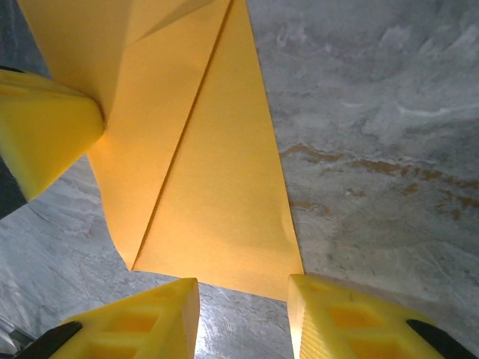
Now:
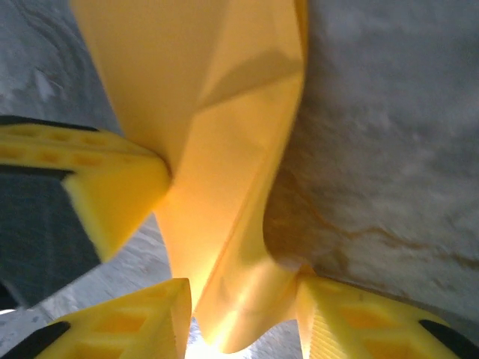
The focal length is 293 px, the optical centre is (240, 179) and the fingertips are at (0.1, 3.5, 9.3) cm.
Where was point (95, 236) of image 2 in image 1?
[18, 172]
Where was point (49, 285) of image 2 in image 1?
out of view
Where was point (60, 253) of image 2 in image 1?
out of view
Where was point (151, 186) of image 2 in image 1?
[83, 126]
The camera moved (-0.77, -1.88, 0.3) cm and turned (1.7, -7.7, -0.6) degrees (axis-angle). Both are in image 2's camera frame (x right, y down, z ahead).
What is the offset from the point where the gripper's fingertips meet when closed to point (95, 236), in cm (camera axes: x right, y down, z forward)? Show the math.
In image 1: (18, 172)
Lens distortion: small
With the camera's turn undone = (18, 172) rotated by (-1.7, 7.7, 0.6) degrees = (75, 179)
Shift in y = 179 − 236 = -57 px
Pixels from centre = 179 − 179 = 0 px
Depth = (focal length × move down − pixels from centre × move ahead) ÷ shift = (293 × (-1.88) − 0 × 0.3) ÷ (-57) = (-550.84 − 0) ÷ (-57) = -550.84 ÷ (-57) = 9.7 cm
Right of the camera = (x − centre x) × depth ÷ focal length = (95 − 240) × 9.7 ÷ 293 = -4.8 cm
Down from the camera = (y − centre y) × depth ÷ focal length = (236 − 179) × 9.7 ÷ 293 = 1.9 cm
Offset = (right, down, depth) − fingertips = (-4.8, 1.9, 9.7) − (0.1, 3.5, 9.3) = (-4.9, -1.6, 0.4) cm
Between the fingers? maybe
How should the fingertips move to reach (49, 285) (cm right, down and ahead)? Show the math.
In image 1: out of view, so can't triangulate
Estimated depth ≈ 10.1 cm
Right of the camera = (x − centre x) × depth ÷ focal length = (49 − 240) × 10.1 ÷ 293 = -6.6 cm
Down from the camera = (y − centre y) × depth ÷ focal length = (285 − 179) × 10.1 ÷ 293 = 3.7 cm
Offset = (right, down, depth) − fingertips = (-6.6, 3.7, 10.1) − (0.1, 3.5, 9.3) = (-6.7, 0.2, 0.8) cm
Between the fingers? no
